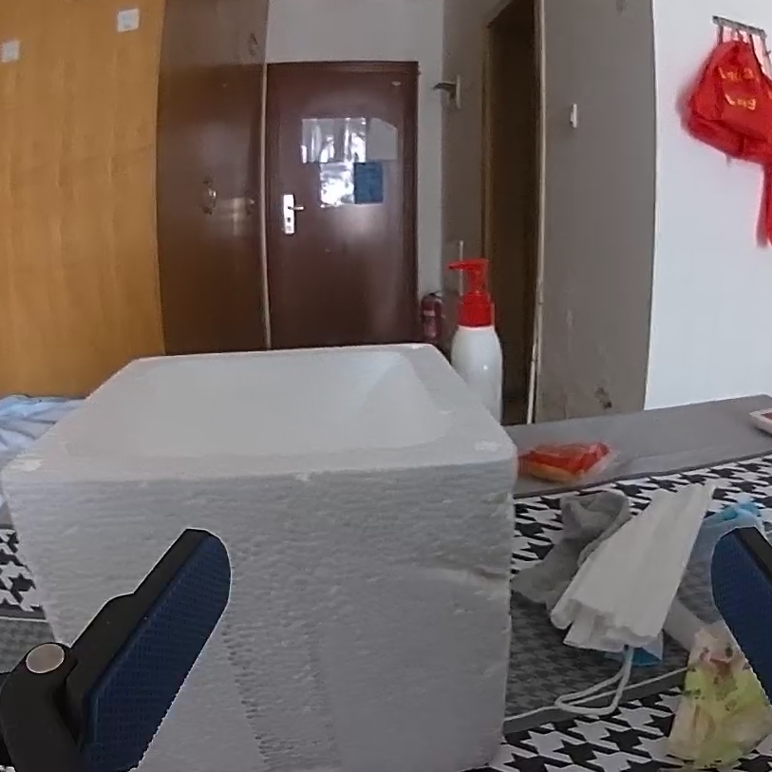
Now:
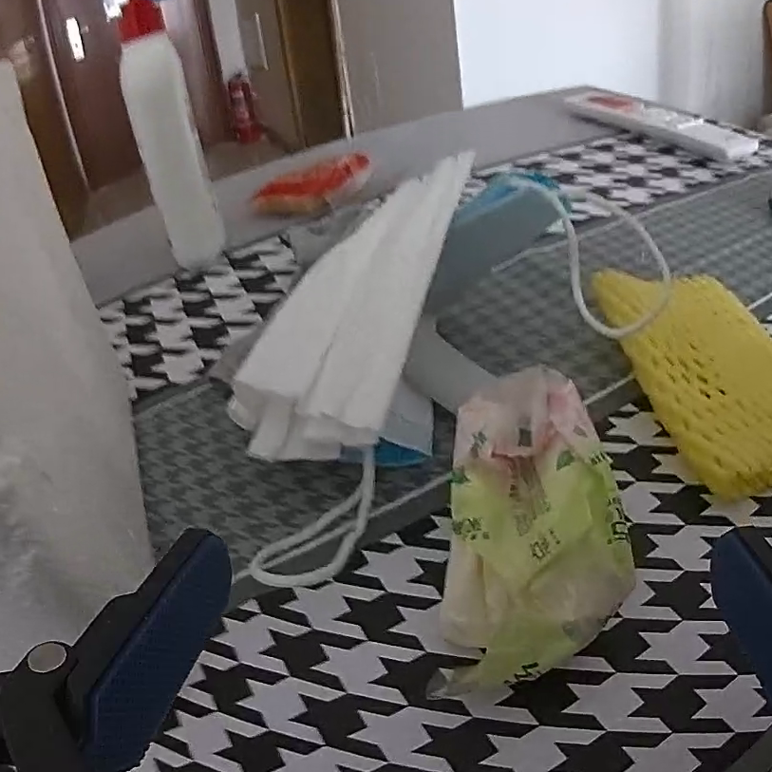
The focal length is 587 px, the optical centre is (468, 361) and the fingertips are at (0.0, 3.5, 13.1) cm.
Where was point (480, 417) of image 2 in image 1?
[705, 640]
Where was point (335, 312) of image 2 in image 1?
[631, 568]
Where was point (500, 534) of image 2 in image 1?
[709, 698]
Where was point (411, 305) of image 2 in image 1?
[678, 572]
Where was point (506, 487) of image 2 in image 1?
[713, 678]
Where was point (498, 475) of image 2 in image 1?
[710, 670]
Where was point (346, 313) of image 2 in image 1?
[638, 570]
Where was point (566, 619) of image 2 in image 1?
[740, 740]
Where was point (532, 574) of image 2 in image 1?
[726, 716]
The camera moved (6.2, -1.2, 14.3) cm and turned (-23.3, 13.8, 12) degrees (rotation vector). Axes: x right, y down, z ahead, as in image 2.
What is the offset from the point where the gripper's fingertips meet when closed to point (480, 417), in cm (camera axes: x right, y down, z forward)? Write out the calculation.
Same point in image 1: (705, 640)
Lens distortion: too large to triangulate
Depth ≈ 16.3 cm
Right of the camera = (x - centre x) × depth / focal length = (480 - 468) × 16.3 / 587 = 0.3 cm
Down from the camera = (y - centre y) × depth / focal length = (417 - 361) × 16.3 / 587 = 1.6 cm
Offset = (right, down, depth) - fingertips = (0.3, 1.6, 16.3) - (0.0, 3.5, 13.1) = (0.3, -1.9, 3.2) cm
Between the fingers? no
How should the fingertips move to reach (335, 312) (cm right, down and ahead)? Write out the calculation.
Same point in image 1: (631, 568)
Lens distortion: too large to triangulate
Depth ≈ 18.2 cm
Right of the camera = (x - centre x) × depth / focal length = (335 - 468) × 18.2 / 587 = -4.1 cm
Down from the camera = (y - centre y) × depth / focal length = (312 - 361) × 18.2 / 587 = -1.5 cm
Offset = (right, down, depth) - fingertips = (-4.1, -1.5, 18.2) - (0.0, 3.5, 13.1) = (-4.1, -5.0, 5.1) cm
Between the fingers? no
